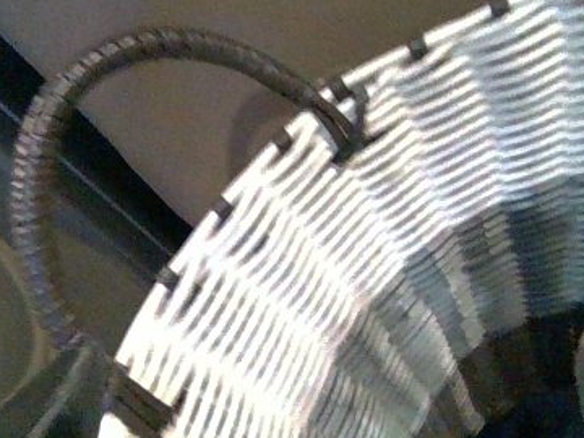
the surface at (x=310, y=26) vs the surface at (x=249, y=226) closest: the surface at (x=249, y=226)
the surface at (x=541, y=65) ↔ the white woven basket @ (x=401, y=210) distance: 89 millimetres
range to the white woven basket @ (x=401, y=210): 311 millimetres
foreground pick, the surface at (x=362, y=244) vs the surface at (x=128, y=211): the surface at (x=362, y=244)
the surface at (x=386, y=320) behind the surface at (x=541, y=65) (depth): 80 millimetres
the surface at (x=210, y=127) camera depth: 345 millimetres
